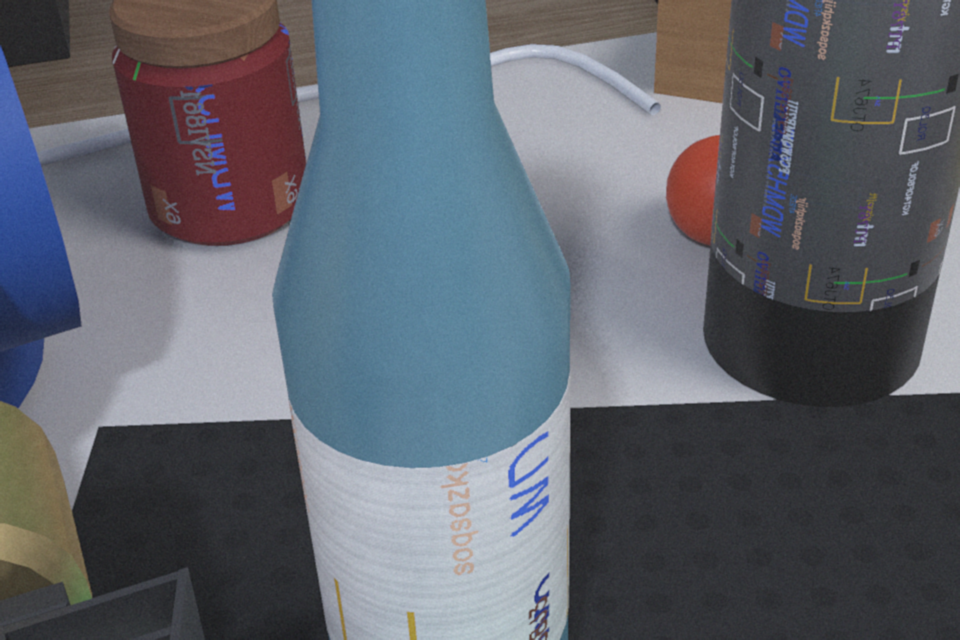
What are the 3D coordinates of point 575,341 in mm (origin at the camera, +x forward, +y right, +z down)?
(464, 34, 8)

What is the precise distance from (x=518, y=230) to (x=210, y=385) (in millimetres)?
239

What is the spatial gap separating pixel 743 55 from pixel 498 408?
0.18 metres

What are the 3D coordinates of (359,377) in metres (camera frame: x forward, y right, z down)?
(0.240, -0.022, 0.011)

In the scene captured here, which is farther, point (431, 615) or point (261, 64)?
point (261, 64)

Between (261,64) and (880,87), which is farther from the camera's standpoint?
(261,64)

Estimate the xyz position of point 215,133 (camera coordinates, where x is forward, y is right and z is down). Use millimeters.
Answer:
(483, -99, -70)

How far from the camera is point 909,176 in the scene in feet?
1.24

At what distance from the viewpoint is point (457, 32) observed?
8.51 inches

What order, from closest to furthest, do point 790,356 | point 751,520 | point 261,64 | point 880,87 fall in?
point 880,87
point 751,520
point 790,356
point 261,64

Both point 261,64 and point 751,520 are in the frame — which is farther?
point 261,64

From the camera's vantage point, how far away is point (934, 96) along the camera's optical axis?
0.36 m

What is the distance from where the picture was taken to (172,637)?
227 millimetres

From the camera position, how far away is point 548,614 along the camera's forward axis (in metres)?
0.30

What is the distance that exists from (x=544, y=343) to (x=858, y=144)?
0.16 m

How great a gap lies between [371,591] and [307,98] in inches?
14.77

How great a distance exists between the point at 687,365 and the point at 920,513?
9.5 cm

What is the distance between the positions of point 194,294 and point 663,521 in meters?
0.21

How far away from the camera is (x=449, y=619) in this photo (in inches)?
11.00

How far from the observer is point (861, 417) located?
0.43 meters

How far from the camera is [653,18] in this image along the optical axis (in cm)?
210.8

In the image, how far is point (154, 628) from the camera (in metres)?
0.24

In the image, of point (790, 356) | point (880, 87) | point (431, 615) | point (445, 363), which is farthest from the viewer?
point (790, 356)
